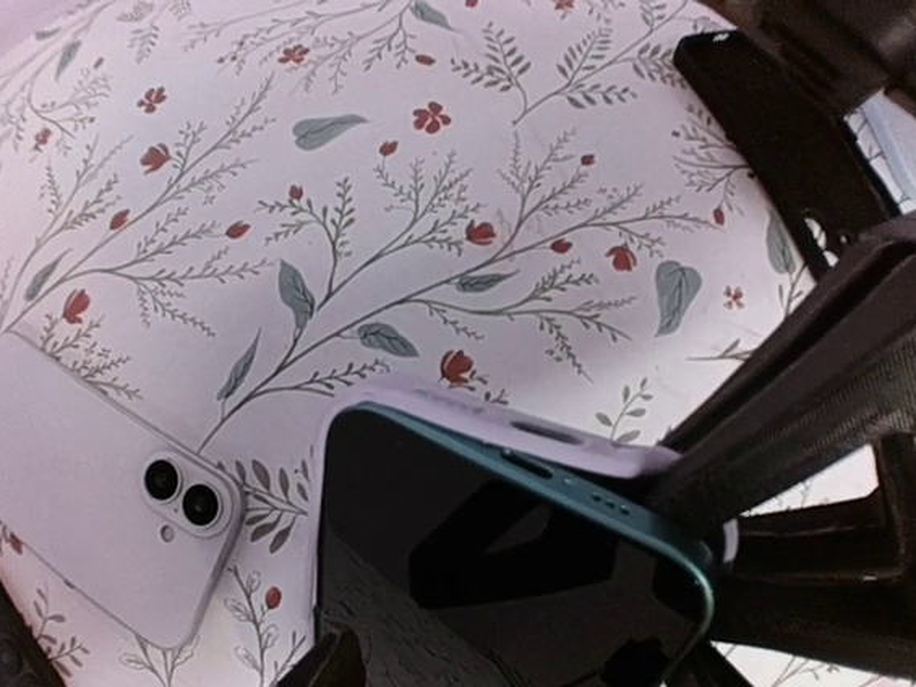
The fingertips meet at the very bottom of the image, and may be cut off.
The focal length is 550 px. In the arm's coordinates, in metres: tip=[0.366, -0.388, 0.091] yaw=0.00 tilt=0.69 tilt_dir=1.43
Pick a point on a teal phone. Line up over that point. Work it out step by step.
Teal phone: at (492, 550)
Where the gripper would land: (512, 661)
Gap right in the image ≈ -0.005 m
Gap up in the image ≈ 0.022 m
Image right, in the arm's axes = (cos(yaw), sin(yaw)) = (cos(0.00), sin(0.00)) = (1.000, 0.000)
Image up, in the arm's axes = (-sin(yaw), cos(yaw)) = (0.000, 1.000)
Move = gap right × image right + gap up × image up = -0.005 × (1.000, 0.000) + 0.022 × (0.000, 1.000) = (-0.005, 0.022) m
Goal = tip + move = (0.366, -0.388) + (-0.005, 0.022) = (0.361, -0.366) m
Distance to move = √((-0.005)² + 0.022²) = 0.023 m
Lined up before the move (within 0.02 m)? 0.023 ≥ 0.02, so no
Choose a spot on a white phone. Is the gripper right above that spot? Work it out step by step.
White phone: at (114, 503)
Where the gripper would land: (512, 661)
Gap right in the image ≈ -0.135 m
Gap up in the image ≈ 0.024 m
Image right, in the arm's axes = (cos(yaw), sin(yaw)) = (cos(0.00), sin(0.00)) = (1.000, 0.000)
Image up, in the arm's axes = (-sin(yaw), cos(yaw)) = (0.000, 1.000)
Move = gap right × image right + gap up × image up = -0.135 × (1.000, 0.000) + 0.024 × (0.000, 1.000) = (-0.135, 0.024) m
Goal = tip + move = (0.366, -0.388) + (-0.135, 0.024) = (0.231, -0.364) m
Distance to move = √((-0.135)² + 0.024²) = 0.137 m
Lined up (within 0.02 m)? 0.137 ≥ 0.02, so no
